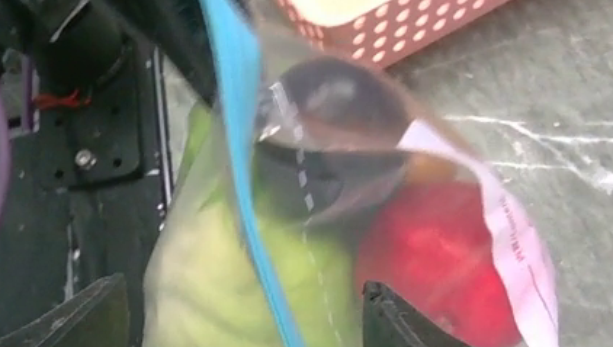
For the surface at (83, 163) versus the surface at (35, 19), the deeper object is the surface at (83, 163).
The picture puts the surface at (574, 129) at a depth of 39.9 centimetres.
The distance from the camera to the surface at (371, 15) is 36.0 centimetres.
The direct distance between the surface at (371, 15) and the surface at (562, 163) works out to 14.7 centimetres.
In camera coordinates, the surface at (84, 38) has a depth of 39.2 centimetres.
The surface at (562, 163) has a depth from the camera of 39.0 centimetres.
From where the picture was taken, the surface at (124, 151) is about 40.9 centimetres away.
